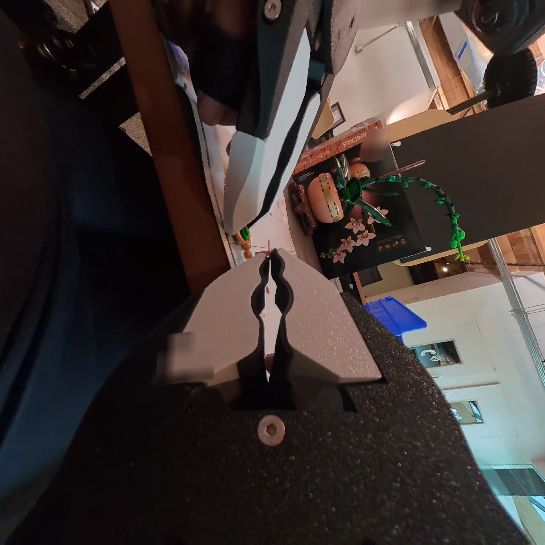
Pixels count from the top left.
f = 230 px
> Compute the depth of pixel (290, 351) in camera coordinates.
Estimated at 7.0 centimeters.
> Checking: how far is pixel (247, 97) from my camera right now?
The camera is 9.5 centimeters from pixel (247, 97).
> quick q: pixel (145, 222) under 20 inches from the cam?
Yes.
